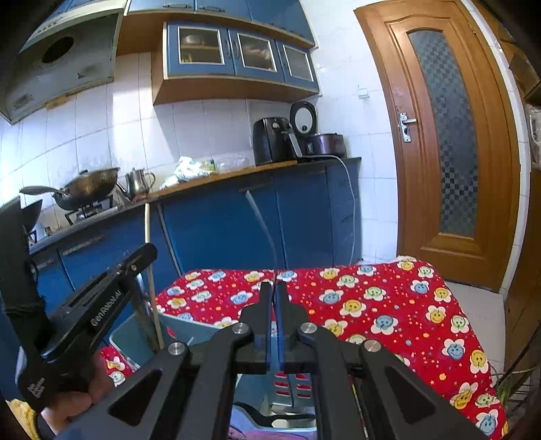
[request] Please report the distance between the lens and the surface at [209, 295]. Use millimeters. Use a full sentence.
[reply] Seen from the camera, the surface at [209, 295] lies at a depth of 382 millimetres.
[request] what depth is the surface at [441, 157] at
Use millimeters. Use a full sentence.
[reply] The estimated depth of the surface at [441, 157] from the camera is 806 millimetres.
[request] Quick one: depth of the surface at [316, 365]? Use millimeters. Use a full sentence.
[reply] The picture puts the surface at [316, 365] at a depth of 61 millimetres.
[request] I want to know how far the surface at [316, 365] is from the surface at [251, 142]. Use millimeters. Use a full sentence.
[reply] Between the surface at [316, 365] and the surface at [251, 142], the distance is 1420 millimetres.
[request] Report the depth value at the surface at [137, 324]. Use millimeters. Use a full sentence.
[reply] The depth of the surface at [137, 324] is 165 millimetres.
